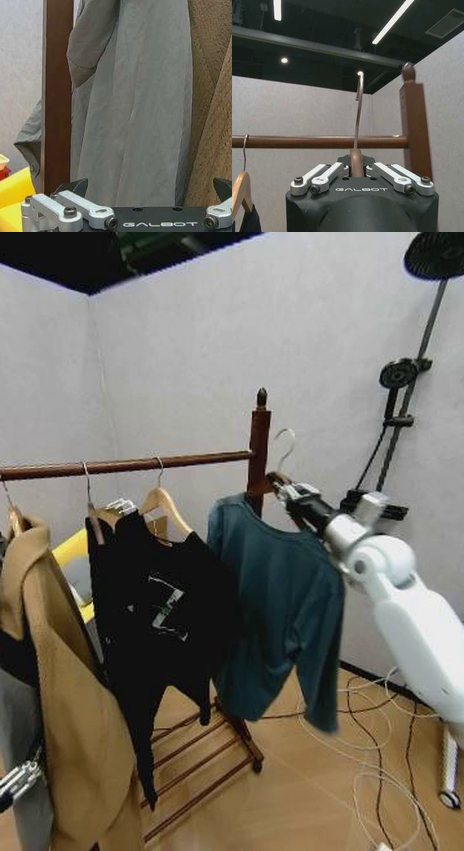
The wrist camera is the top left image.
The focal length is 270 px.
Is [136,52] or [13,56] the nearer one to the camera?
[136,52]

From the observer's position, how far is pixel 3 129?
1868mm

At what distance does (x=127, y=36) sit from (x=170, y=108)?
0.352 feet

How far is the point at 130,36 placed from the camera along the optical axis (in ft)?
0.852

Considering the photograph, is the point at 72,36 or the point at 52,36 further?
the point at 52,36

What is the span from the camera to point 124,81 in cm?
25.6

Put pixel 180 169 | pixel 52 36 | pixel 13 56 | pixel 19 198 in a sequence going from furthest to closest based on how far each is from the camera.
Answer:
pixel 13 56 > pixel 19 198 > pixel 52 36 > pixel 180 169

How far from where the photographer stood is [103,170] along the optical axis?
11.53 inches

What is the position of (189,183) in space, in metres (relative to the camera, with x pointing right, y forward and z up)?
(0.067, 0.240, -0.061)

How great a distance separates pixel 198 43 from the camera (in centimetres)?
26.9

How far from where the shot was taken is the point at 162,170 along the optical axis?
18.4 cm

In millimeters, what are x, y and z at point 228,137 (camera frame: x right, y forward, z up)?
(96, 225, -19)

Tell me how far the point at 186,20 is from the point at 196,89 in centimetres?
7.3

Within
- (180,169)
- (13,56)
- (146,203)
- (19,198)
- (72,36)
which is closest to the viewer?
(146,203)

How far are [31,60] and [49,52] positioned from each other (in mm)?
1678

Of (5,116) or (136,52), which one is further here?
(5,116)

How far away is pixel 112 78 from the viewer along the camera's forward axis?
29.5 cm

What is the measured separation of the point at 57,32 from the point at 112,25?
106 millimetres

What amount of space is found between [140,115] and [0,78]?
1.809m

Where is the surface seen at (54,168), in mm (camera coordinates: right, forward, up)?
(-86, 389, -74)

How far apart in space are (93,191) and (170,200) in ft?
0.473

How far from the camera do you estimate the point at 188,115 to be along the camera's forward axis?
219mm

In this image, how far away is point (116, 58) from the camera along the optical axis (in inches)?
10.84
